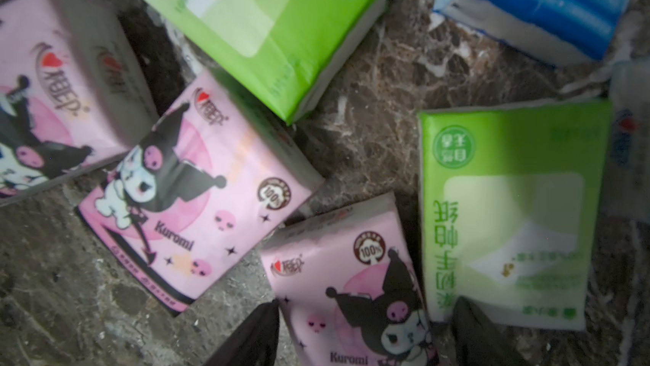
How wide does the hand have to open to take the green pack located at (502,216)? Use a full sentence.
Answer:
The span of the green pack located at (502,216) from edge to edge is 2.1 inches.
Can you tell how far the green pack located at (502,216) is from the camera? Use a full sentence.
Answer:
The z-distance from the camera to the green pack located at (502,216) is 3.2 inches.
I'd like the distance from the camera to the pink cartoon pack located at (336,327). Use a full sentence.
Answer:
Measured from the camera, the pink cartoon pack located at (336,327) is 3.6 inches away.
